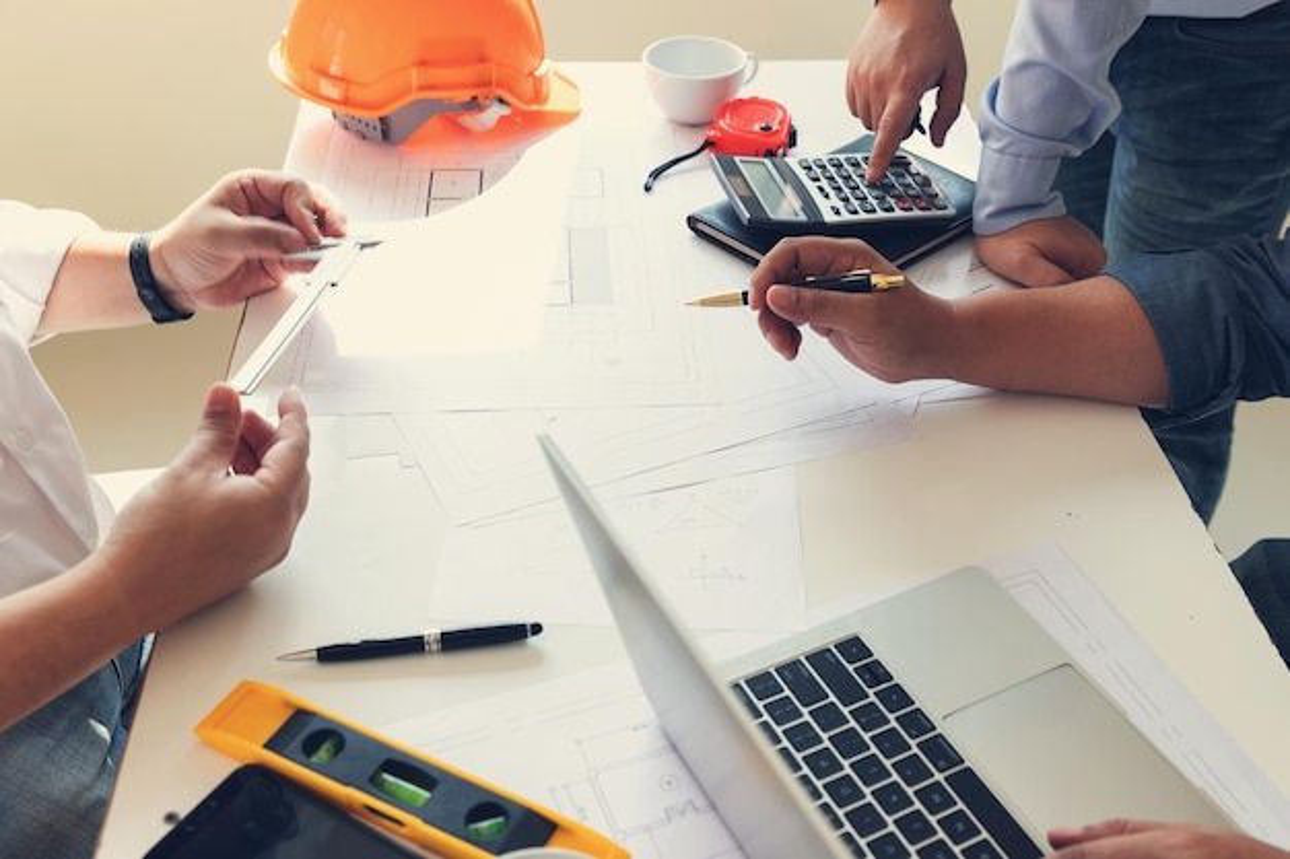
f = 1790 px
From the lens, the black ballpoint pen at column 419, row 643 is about 3.3 ft away.
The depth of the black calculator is 4.3 ft.
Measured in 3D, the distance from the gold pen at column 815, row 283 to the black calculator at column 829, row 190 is 0.5 ft.
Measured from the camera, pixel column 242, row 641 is 3.3 ft away.
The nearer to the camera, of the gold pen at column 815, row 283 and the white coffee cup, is the gold pen.
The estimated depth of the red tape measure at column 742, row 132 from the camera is 4.6 ft.
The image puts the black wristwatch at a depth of 4.2 ft.
